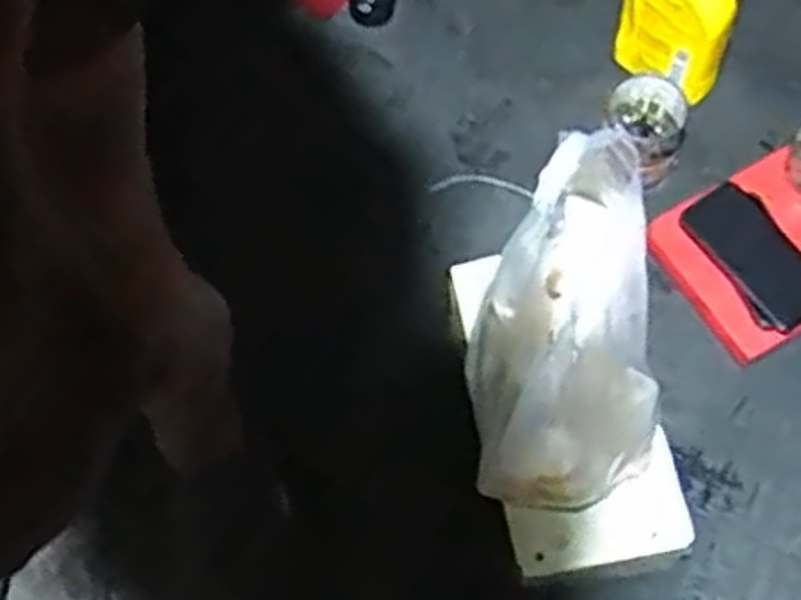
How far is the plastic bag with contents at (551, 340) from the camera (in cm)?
82.7
